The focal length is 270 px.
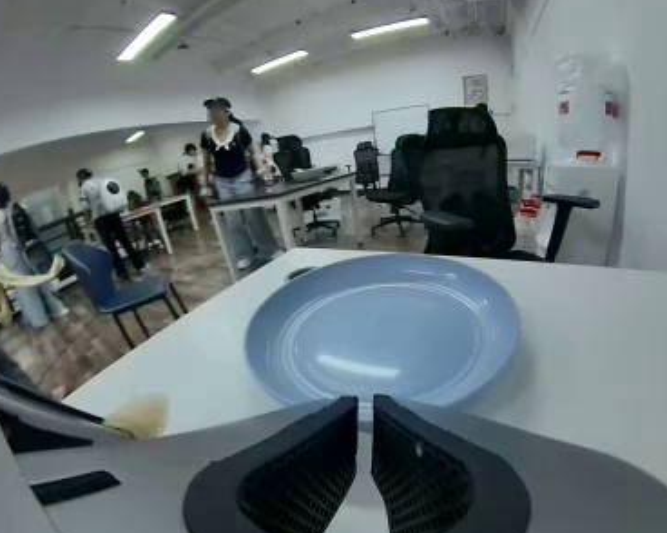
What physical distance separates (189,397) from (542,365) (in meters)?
0.301

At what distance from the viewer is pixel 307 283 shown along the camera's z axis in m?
0.330

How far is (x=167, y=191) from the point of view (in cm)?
513.7

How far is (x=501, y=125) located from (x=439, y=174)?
419.0 centimetres

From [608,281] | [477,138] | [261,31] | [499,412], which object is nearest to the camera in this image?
[499,412]

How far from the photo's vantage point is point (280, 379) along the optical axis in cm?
21.6

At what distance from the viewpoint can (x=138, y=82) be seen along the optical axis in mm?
3561

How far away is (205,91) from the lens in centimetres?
452.2

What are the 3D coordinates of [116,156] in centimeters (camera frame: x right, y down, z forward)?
(-403.1, -198.8, 426.1)

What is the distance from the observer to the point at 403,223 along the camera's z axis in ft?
10.515

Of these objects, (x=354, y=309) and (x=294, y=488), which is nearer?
(x=294, y=488)

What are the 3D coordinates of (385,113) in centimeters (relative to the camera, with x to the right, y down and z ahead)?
(90.9, -284.9, 463.7)

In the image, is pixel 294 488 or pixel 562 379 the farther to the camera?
pixel 562 379

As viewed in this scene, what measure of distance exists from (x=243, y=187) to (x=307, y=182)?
0.596 metres

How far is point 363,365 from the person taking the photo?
0.736ft

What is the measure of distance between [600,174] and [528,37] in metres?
2.682

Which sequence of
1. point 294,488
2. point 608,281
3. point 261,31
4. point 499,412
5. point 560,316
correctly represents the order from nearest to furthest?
point 294,488 → point 499,412 → point 560,316 → point 608,281 → point 261,31

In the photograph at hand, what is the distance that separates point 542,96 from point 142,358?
3.121 metres

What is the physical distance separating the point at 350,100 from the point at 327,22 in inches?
58.81

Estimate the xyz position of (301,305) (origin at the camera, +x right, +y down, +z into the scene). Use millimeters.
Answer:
(-37, 45, 313)

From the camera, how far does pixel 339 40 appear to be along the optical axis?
4071 millimetres

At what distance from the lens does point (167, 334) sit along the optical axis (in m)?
0.326

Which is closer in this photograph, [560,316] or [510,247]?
[560,316]
